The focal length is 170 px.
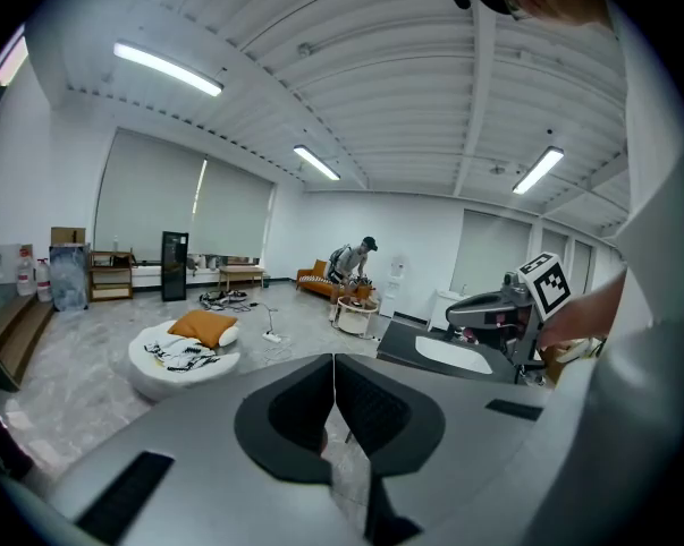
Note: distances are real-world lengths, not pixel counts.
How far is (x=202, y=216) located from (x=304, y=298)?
271.3 cm

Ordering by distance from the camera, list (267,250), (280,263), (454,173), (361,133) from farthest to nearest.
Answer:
(280,263) → (267,250) → (454,173) → (361,133)

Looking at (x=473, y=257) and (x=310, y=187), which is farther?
(x=310, y=187)

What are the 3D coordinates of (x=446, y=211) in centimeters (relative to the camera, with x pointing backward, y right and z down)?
(-320.1, 220.1, -129.0)

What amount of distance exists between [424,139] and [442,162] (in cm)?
63.0

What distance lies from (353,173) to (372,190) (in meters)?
0.787

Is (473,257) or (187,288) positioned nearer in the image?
(187,288)

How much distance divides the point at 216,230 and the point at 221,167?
1346 mm

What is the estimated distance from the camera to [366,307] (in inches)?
100.33

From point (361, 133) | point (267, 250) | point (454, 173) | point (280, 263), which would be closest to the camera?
point (361, 133)

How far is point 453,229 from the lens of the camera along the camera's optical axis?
3.164 meters

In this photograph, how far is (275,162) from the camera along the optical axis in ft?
11.174

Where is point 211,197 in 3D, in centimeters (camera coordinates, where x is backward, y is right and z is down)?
(-270.8, -258.1, -151.6)

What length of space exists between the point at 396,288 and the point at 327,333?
1810 millimetres

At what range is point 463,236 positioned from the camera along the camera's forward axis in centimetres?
311.9

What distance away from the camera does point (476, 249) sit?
119.00 inches

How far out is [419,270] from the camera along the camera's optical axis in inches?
136.99

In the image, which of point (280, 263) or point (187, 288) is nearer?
point (187, 288)

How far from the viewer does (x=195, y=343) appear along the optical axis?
0.980m

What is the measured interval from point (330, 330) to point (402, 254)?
2.264 metres

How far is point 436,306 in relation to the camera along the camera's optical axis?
9.623ft

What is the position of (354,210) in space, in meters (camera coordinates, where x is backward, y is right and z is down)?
(-4.063, 0.315, -1.552)

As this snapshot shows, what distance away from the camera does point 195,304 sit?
2065 mm
